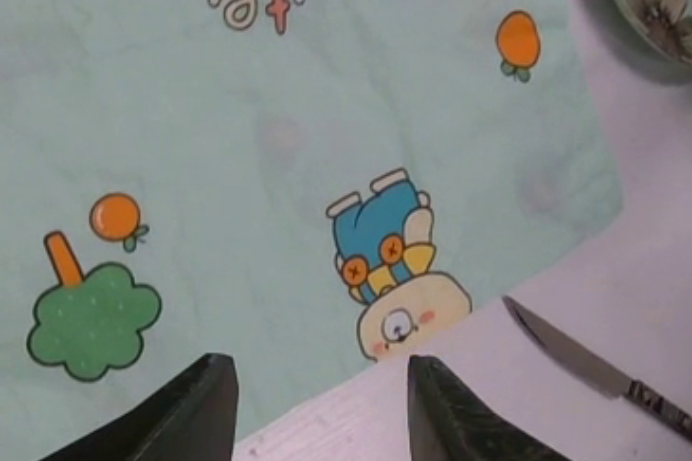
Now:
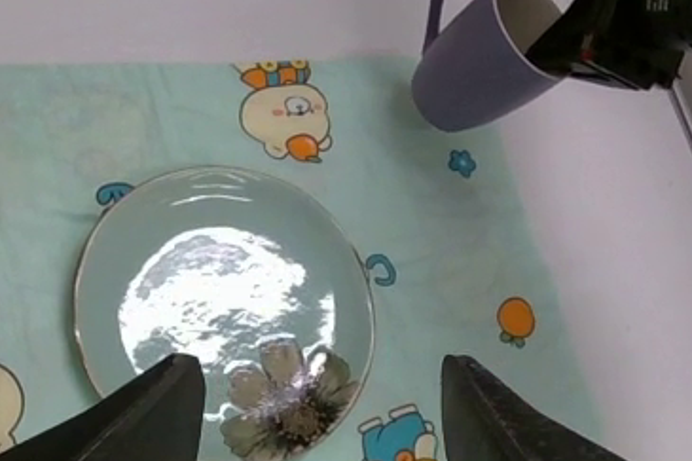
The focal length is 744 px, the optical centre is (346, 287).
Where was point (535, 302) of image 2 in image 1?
[542, 17]
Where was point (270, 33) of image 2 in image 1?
out of view
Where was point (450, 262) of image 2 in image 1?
out of view
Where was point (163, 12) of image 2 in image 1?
out of view
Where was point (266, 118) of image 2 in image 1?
out of view
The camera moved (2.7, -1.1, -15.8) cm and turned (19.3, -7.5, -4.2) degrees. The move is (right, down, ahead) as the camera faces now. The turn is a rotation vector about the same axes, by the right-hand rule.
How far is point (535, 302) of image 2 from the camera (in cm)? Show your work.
In image 1: (542, 17)
Lens distortion: small
With the camera's turn undone = (542, 17) rotated by (-19.3, 7.5, 4.2) degrees = (646, 291)
Disparity in x = 646 - 535 = 111 px
Pixels from centre = 646 - 346 = 300 px
Depth = (focal length * move right - pixels from centre * move ahead) / disparity = (744 * 2.7 - 300 * (-15.8)) / 111 = (2008.8 - (-4740)) / 111 = 6748.8 / 111 = 60.8 cm
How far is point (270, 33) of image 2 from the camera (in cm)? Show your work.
In image 1: out of view, so can't triangulate
Estimated depth ≈ 56.7 cm
